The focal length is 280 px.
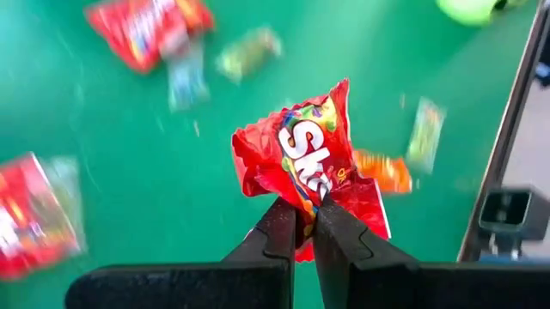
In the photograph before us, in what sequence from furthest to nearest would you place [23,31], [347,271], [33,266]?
[23,31]
[33,266]
[347,271]

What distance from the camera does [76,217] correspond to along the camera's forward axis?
0.748 ft

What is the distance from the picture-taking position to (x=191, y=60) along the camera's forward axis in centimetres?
26.8

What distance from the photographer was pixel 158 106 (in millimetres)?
258

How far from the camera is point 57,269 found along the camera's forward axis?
221mm

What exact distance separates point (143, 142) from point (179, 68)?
0.255 ft

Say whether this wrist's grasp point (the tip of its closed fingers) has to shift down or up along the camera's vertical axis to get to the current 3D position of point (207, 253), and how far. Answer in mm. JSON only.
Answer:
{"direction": "down", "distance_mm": 66}

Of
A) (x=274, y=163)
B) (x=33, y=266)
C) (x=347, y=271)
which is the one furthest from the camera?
(x=33, y=266)

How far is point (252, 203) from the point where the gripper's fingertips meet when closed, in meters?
0.155

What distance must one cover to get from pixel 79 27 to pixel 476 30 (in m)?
0.446

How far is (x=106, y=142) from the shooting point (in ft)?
0.804

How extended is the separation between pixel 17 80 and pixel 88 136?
0.078 m

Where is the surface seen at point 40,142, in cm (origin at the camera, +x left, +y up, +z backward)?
(20.2, 1.2, -23.6)

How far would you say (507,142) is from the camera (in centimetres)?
32.6

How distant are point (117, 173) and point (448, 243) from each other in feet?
1.084

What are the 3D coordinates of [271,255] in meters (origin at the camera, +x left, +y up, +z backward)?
(0.001, -0.021, -0.061)

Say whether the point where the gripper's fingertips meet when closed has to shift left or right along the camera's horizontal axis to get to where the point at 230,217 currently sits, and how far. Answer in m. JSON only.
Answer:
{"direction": "left", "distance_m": 0.052}

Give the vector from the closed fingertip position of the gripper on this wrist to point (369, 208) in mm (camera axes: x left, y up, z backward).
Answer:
(-28, -2, -5)

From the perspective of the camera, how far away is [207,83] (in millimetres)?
269

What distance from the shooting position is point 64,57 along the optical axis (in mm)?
252

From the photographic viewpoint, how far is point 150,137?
9.94 inches

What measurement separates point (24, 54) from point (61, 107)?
5.9 centimetres

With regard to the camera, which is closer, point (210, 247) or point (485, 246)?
point (210, 247)

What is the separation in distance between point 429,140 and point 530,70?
19.3cm

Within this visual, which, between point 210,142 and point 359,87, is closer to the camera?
point 210,142

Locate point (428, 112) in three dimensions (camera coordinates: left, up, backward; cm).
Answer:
(-16.7, 4.9, -30.6)

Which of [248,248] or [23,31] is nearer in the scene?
[248,248]
